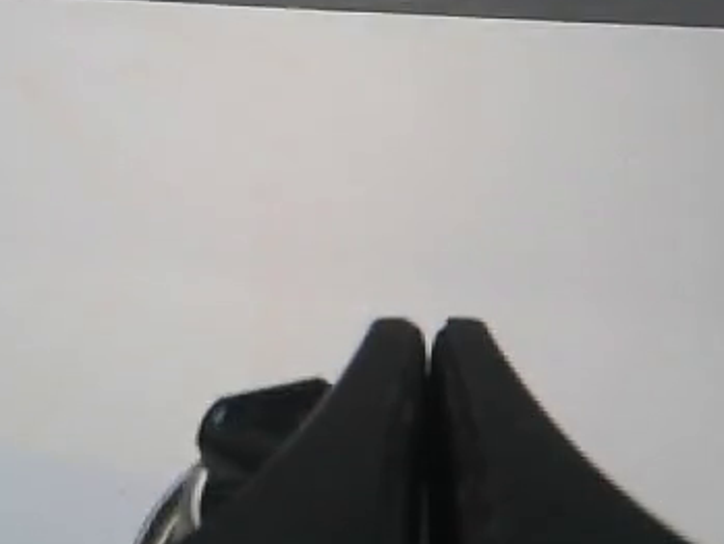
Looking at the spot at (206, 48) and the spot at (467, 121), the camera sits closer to the spot at (467, 121).
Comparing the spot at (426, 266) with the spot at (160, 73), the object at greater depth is the spot at (160, 73).
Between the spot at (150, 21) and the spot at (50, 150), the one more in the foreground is the spot at (50, 150).
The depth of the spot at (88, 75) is 0.58 meters.
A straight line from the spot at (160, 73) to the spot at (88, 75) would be 0.04 meters long.
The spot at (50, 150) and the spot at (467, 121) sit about 0.21 meters from each other.
